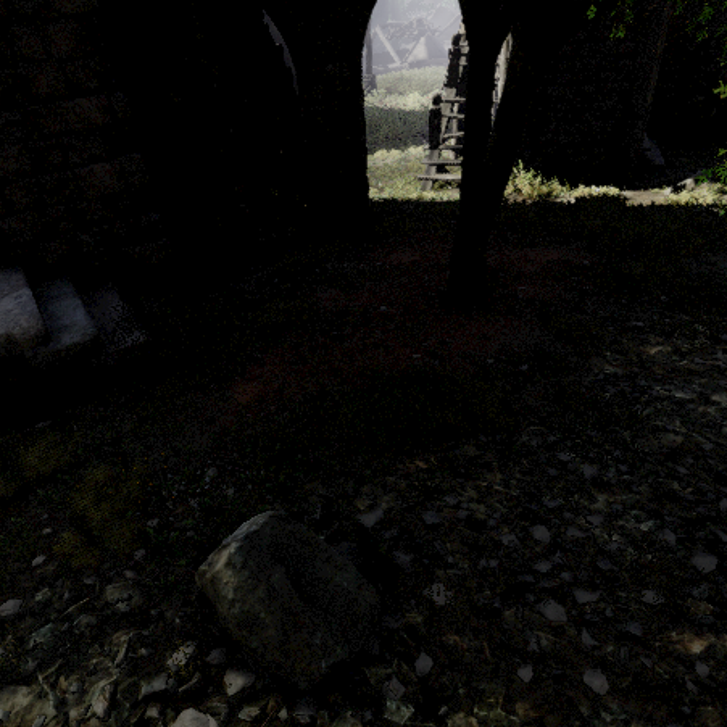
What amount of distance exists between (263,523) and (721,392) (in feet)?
16.2

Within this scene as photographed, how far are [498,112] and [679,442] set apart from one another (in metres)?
3.87

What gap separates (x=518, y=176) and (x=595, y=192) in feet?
6.83

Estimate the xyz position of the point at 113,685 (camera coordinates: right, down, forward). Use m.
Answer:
(-1.56, 2.02, 3.00)

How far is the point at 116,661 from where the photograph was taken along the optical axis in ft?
10.3

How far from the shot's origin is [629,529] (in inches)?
154

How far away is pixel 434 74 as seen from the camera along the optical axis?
112 ft

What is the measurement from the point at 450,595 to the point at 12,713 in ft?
9.35

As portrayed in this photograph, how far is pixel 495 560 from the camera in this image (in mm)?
3700

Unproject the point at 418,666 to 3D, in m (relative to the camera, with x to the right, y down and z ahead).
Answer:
(0.33, 1.87, 3.02)

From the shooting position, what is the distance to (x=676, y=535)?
12.4 feet

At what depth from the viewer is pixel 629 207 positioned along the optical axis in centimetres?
1099

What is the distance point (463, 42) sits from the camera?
1681 cm

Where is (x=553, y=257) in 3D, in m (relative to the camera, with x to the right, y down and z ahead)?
(3.27, -1.78, 9.25)

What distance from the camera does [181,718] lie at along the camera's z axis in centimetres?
282

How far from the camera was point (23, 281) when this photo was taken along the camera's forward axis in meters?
6.86

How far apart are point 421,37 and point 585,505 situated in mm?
55911
